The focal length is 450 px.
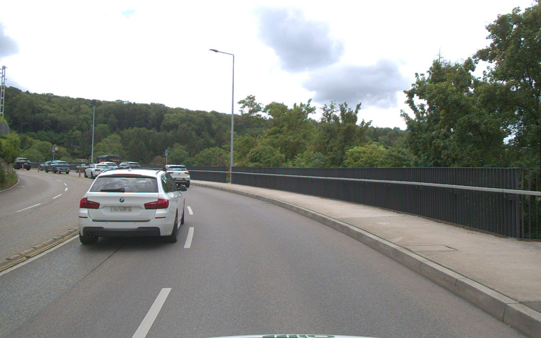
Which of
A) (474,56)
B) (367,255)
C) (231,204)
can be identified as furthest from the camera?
(231,204)

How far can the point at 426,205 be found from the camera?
484 inches

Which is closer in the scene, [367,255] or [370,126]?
[367,255]

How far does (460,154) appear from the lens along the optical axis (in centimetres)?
1560

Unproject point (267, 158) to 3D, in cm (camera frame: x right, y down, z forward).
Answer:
(-63, -62, 3717)

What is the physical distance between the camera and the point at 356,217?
40.8ft

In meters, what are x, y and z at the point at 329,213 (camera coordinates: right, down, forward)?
(1.62, 1.33, 13.42)

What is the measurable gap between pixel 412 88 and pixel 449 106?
377 centimetres

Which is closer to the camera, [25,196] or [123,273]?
[123,273]

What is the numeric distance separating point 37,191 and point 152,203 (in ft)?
73.9

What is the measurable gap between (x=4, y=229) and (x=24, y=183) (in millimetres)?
26373

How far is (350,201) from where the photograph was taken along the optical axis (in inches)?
708

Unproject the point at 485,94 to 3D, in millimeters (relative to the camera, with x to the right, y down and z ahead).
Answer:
(5551, -1804, 12018)

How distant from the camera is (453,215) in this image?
36.2 feet

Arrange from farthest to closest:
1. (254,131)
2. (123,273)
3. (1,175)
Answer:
(254,131) → (1,175) → (123,273)

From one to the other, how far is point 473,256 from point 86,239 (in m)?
6.18

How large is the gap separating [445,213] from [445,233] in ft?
7.62

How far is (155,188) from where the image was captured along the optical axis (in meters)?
8.01

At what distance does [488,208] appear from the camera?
9.64 m

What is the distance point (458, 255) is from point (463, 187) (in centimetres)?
377

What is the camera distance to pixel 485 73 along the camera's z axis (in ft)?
55.9

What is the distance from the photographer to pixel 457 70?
16.8 m
